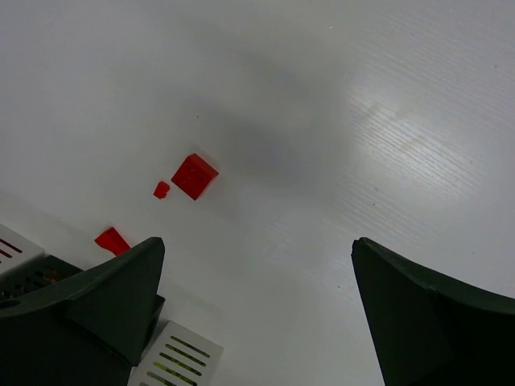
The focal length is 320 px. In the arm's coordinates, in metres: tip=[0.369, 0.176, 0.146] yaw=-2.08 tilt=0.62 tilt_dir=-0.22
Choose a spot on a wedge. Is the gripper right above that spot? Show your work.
Wedge: pixel (111, 239)
Going straight down, the gripper lands at: (293, 175)
Gap right in the image ≈ -0.197 m
Gap up in the image ≈ -0.074 m
Image right, in the arm's axes = (cos(yaw), sin(yaw)) = (cos(-2.08), sin(-2.08)) = (-0.487, -0.873)
Image up, in the arm's axes = (-sin(yaw), cos(yaw)) = (0.873, -0.487)
Move = gap right × image right + gap up × image up = -0.197 × (-0.487, -0.873) + (-0.074) × (0.873, -0.487) = (0.031, 0.208) m
Target = tip + move = (0.369, 0.176) + (0.031, 0.208) = (0.400, 0.384) m
Distance to move = √(0.031² + 0.208²) = 0.210 m
Lined up (within 0.02 m)? 0.210 ≥ 0.02, so no
